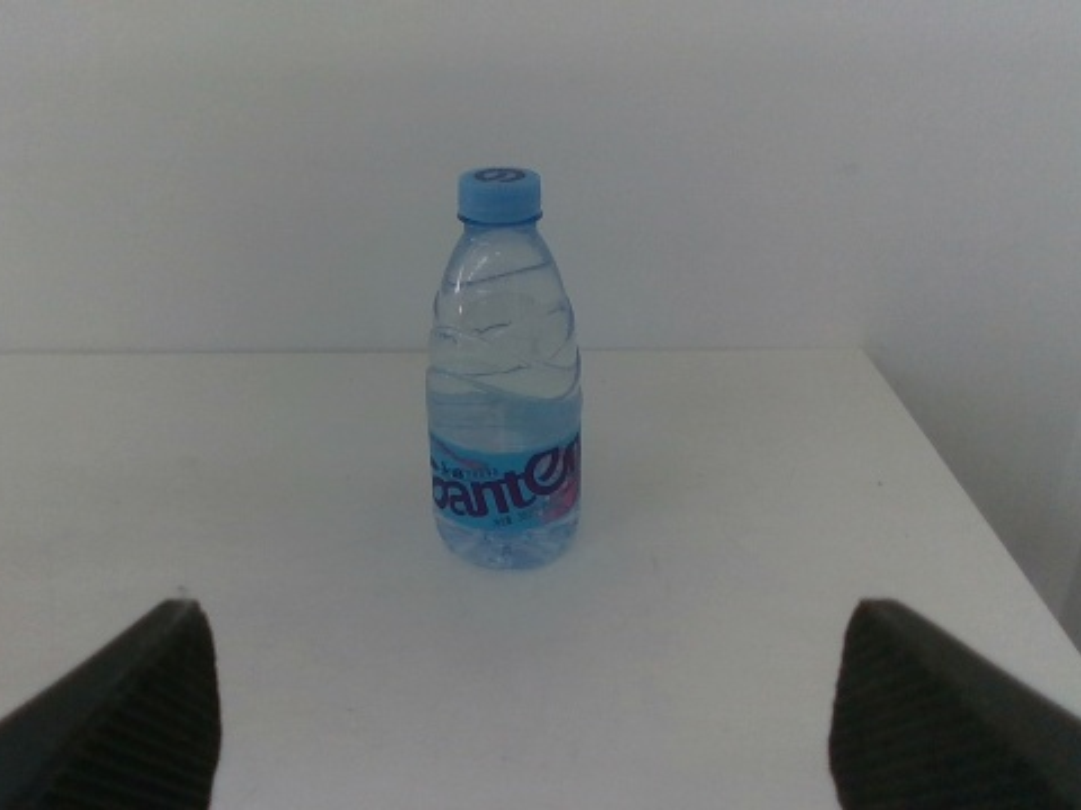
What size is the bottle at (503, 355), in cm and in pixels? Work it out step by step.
True size ~ 16.6 cm
Opposite edges: (503, 169), (503, 568)
Size in pixels = 568 - 169 = 399 px
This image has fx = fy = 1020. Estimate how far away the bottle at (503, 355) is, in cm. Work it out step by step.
Depth = focal length * true size / size in pixels = 1020 * 16.6 / 399 = 42.4 cm
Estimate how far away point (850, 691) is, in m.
0.114
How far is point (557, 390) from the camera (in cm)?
41.2
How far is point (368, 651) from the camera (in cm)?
39.7
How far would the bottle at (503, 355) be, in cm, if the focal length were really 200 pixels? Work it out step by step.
Depth = focal length * true size / size in pixels = 200 * 16.6 / 399 = 8.3 cm
